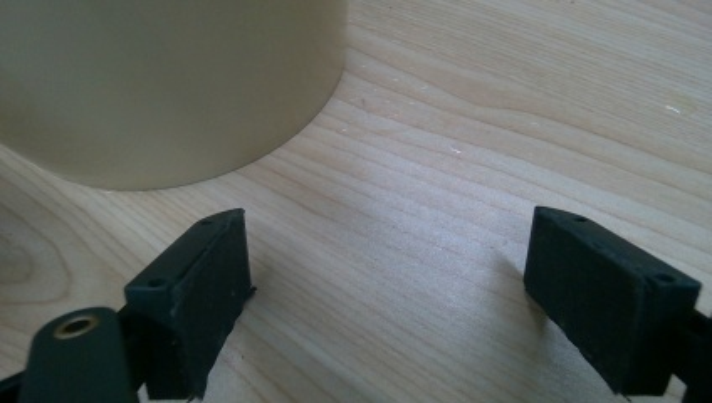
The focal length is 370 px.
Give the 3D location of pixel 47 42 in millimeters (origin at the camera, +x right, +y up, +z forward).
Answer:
(-58, 30, 68)

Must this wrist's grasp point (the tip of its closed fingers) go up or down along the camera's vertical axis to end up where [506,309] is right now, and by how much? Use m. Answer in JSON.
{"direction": "down", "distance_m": 0.023}

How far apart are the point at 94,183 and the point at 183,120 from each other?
0.145ft

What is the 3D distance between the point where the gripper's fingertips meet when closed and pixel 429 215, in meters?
0.014

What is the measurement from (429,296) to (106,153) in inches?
3.77

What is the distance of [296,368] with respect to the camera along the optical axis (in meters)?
0.092

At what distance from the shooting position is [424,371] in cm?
9.1

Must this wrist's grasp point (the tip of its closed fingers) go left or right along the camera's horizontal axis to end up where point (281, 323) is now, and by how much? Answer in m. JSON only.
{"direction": "left", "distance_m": 0.029}

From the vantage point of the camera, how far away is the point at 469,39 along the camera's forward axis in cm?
15.3

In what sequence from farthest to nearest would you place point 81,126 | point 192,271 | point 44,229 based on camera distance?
point 44,229 > point 81,126 > point 192,271

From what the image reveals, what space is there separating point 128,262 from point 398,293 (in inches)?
3.09

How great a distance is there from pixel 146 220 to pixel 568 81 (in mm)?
159

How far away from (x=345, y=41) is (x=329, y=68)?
18 mm

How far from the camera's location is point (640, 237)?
0.358 ft

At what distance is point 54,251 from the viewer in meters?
0.107

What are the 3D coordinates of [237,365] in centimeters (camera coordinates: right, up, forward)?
(-3.0, -4.2, 9.2)

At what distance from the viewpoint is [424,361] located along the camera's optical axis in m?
0.092

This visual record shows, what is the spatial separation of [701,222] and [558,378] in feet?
0.232

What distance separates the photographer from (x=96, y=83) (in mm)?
78

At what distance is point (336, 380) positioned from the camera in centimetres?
9.0

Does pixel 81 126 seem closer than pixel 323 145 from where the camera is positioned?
Yes

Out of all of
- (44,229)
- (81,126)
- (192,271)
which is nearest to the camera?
(192,271)

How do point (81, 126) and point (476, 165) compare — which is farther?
point (476, 165)

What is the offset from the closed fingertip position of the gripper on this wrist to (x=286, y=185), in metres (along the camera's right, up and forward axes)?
(-0.031, 0.012, 0.006)

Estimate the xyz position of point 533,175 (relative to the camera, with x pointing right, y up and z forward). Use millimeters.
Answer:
(59, 8, 120)

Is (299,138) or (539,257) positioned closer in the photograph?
(539,257)

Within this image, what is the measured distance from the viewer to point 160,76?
8.1 cm
